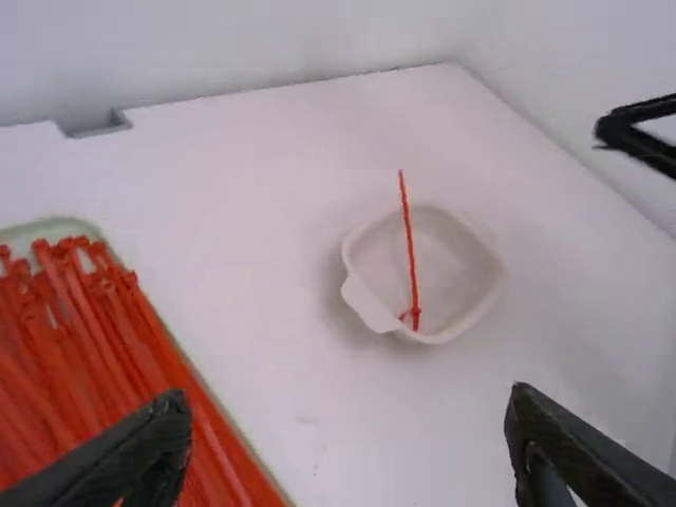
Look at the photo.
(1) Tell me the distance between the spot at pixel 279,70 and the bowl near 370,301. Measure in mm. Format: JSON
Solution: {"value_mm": 407}
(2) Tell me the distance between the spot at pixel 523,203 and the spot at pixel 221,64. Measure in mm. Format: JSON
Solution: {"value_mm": 490}
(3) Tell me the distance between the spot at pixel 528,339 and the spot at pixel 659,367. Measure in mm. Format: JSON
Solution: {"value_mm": 213}
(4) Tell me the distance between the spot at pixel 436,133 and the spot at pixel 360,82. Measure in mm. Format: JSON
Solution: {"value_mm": 157}
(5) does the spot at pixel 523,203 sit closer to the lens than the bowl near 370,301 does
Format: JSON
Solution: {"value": false}
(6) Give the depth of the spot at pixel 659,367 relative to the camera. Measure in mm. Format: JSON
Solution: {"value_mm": 531}
